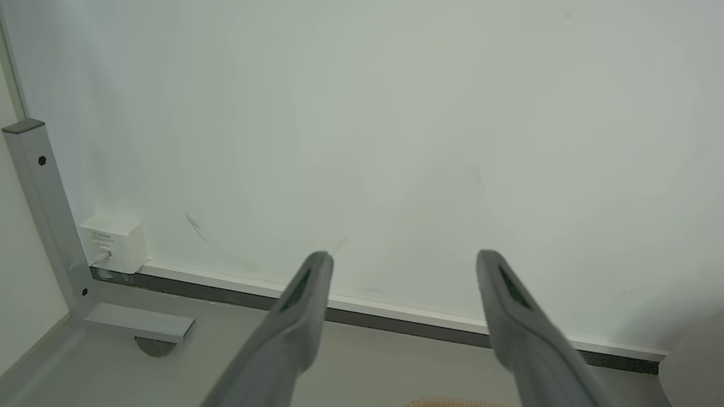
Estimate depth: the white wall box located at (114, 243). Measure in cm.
65.9
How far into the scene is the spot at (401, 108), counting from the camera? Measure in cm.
53.4
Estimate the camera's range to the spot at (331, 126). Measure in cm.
56.0
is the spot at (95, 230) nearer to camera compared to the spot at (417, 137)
no
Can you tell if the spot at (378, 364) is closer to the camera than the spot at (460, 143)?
no
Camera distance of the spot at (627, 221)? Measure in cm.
55.9
